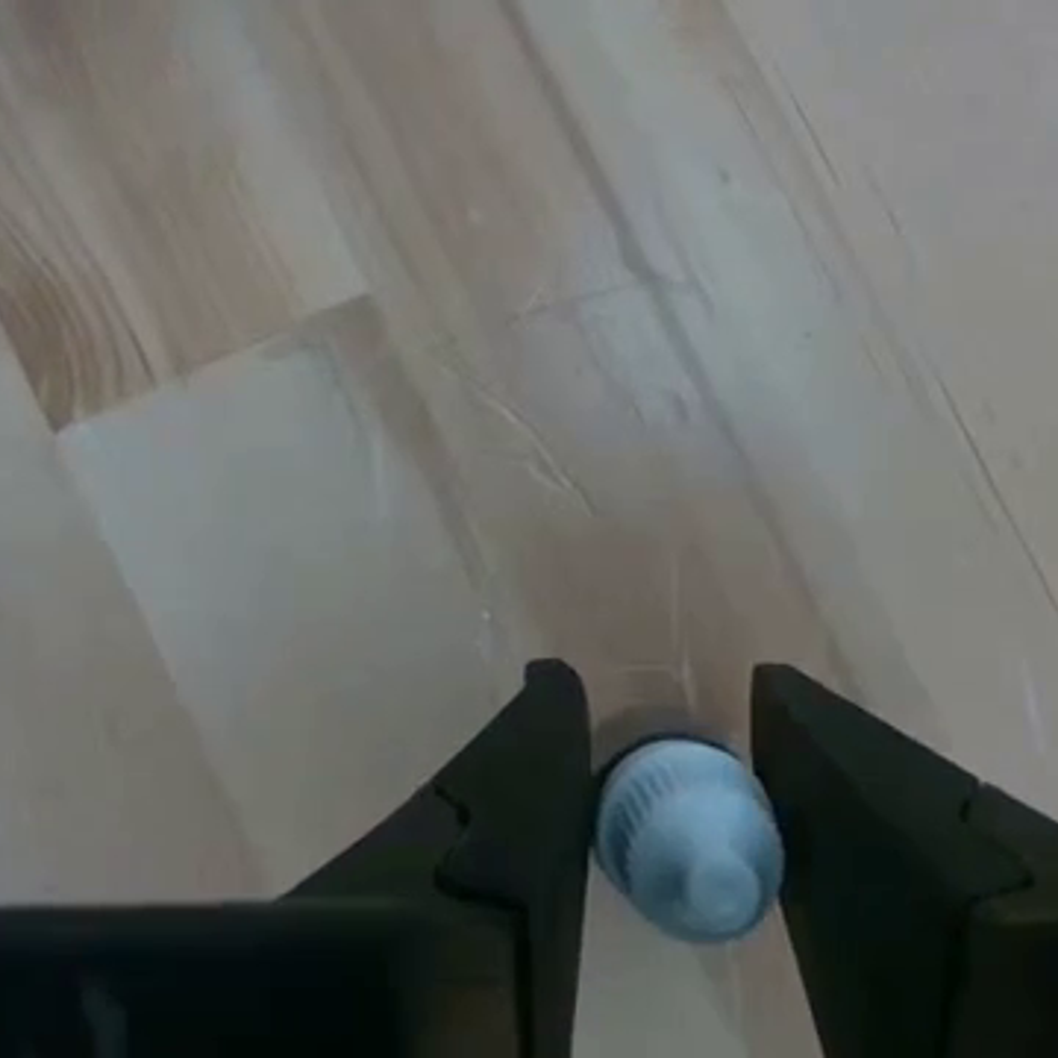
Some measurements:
Operator: How much is the width of the white-capped bottle in centimetres? Leave out the unit.
Robot: 1.7
